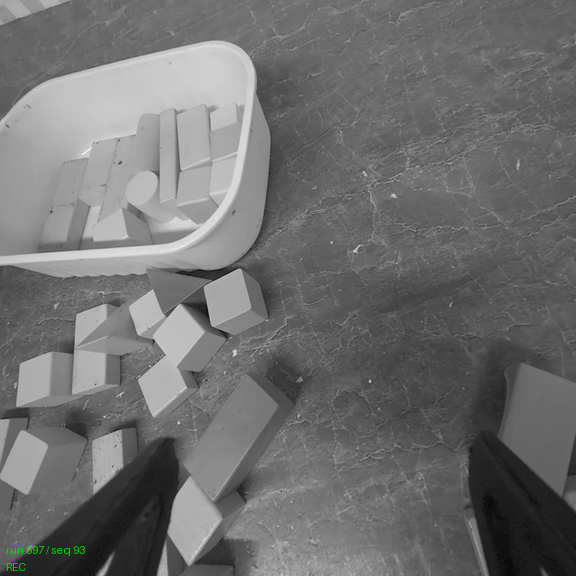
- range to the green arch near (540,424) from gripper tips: 12 cm
